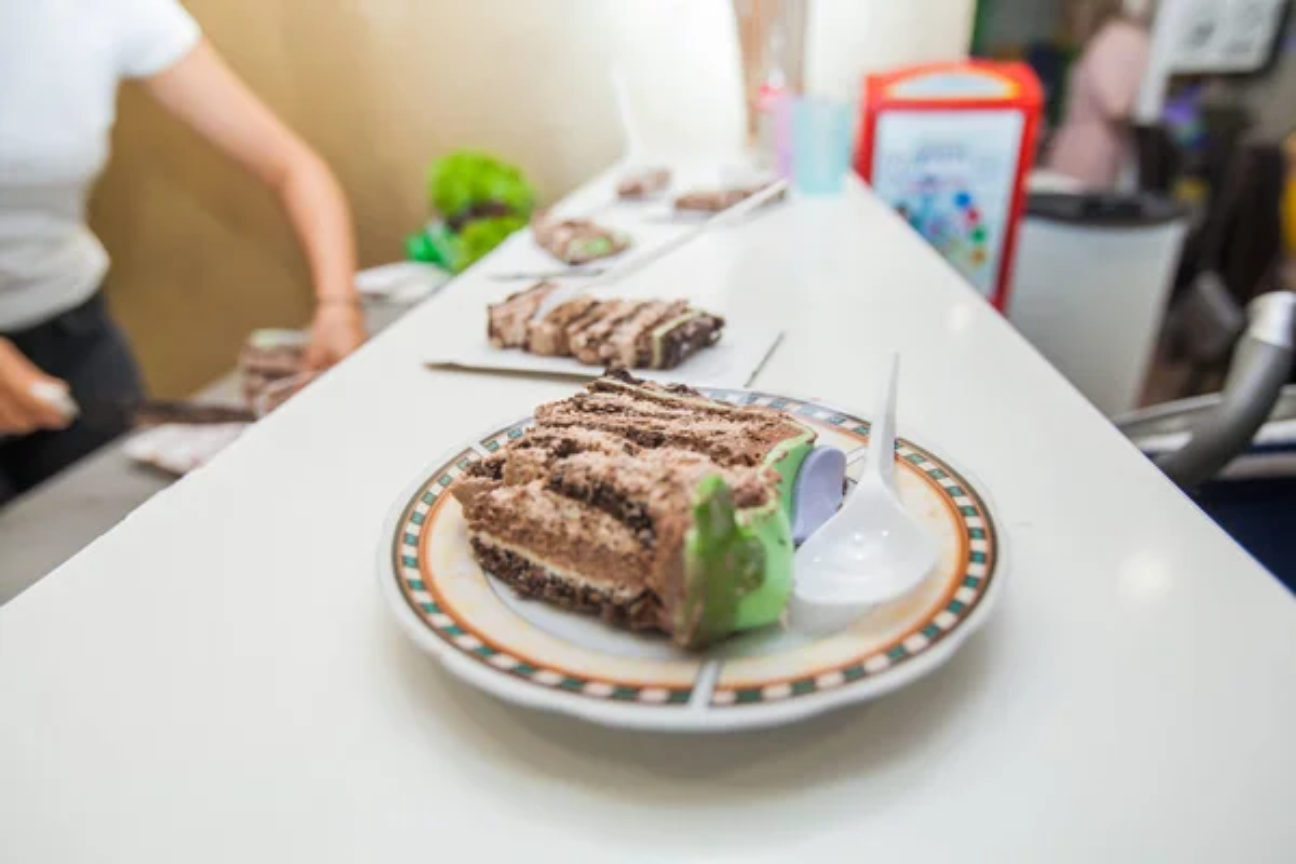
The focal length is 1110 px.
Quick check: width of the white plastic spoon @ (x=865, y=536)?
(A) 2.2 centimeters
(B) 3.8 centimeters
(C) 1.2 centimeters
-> B
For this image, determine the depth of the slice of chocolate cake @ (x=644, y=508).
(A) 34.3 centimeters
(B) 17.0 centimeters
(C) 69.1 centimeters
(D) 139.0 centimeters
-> A
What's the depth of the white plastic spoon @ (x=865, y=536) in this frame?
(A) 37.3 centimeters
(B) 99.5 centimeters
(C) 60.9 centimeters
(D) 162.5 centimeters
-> A
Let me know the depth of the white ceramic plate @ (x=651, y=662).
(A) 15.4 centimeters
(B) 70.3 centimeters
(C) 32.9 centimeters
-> C
